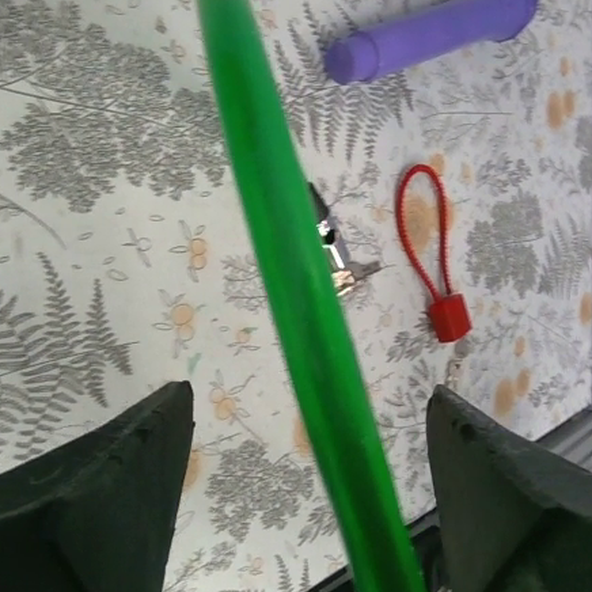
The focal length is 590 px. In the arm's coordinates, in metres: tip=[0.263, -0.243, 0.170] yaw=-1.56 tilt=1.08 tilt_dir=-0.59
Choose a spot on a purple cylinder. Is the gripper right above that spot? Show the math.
Purple cylinder: pixel (380, 49)
Going straight down, the gripper lands at: (51, 347)
Offset right in the picture ≈ 0.191 m
Offset up in the picture ≈ 0.174 m
Picture right, in the arm's axes = (cos(yaw), sin(yaw)) = (cos(-1.56), sin(-1.56)) = (0.011, -1.000)
Picture up, in the arm's axes = (-sin(yaw), cos(yaw)) = (1.000, 0.011)
Move = offset right × picture right + offset up × picture up = 0.191 × (0.011, -1.000) + 0.174 × (1.000, 0.011) = (0.176, -0.189) m
Target = tip + move = (0.263, -0.243) + (0.176, -0.189) = (0.439, -0.432) m
Length of the move = √(0.176² + (-0.189)²) = 0.258 m
Lined up (within 0.02 m)? 0.258 ≥ 0.02, so no
